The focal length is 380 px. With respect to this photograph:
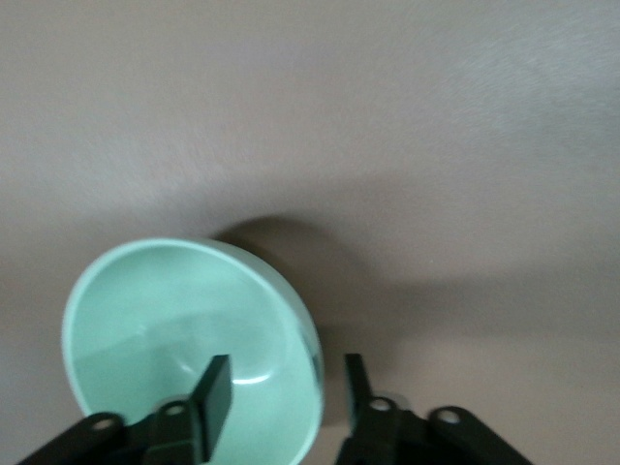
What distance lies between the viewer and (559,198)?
6.89 inches

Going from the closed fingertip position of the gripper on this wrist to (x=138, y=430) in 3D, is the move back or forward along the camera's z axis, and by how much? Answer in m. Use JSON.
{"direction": "back", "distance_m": 0.053}

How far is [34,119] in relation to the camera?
0.228 metres

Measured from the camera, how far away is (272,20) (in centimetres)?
18.5

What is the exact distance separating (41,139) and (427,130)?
23.0 cm

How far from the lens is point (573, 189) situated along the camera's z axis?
173 mm

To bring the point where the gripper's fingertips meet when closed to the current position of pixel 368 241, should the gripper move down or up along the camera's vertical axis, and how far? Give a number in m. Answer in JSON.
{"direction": "up", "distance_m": 0.056}

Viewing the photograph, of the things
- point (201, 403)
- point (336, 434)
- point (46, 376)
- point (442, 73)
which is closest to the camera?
point (201, 403)

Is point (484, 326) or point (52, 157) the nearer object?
point (484, 326)

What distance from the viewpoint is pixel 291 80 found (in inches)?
7.47

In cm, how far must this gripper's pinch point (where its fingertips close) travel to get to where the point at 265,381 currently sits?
6.4

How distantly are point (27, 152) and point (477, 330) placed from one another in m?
0.289

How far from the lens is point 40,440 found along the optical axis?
0.950 feet

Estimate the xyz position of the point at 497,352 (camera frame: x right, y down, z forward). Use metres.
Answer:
(0.098, 0.063, 0.198)

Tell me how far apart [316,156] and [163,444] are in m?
0.144

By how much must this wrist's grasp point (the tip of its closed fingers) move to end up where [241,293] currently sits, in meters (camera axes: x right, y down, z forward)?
(-0.029, -0.026, 0.049)

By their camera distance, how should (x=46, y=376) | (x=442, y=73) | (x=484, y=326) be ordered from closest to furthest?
(x=442, y=73), (x=484, y=326), (x=46, y=376)

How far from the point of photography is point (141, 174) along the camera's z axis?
22.1cm

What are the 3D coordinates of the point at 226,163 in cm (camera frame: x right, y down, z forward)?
(-4.8, -3.9, 20.7)

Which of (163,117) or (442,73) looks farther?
(163,117)

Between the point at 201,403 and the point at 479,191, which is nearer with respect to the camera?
the point at 201,403

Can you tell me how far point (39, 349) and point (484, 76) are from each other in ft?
1.096

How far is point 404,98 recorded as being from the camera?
18.0 cm

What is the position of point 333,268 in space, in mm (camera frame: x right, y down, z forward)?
(12, 19, 207)

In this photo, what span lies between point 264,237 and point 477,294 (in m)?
0.117

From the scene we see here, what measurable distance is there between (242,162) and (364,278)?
0.092 meters

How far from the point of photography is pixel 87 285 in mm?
176
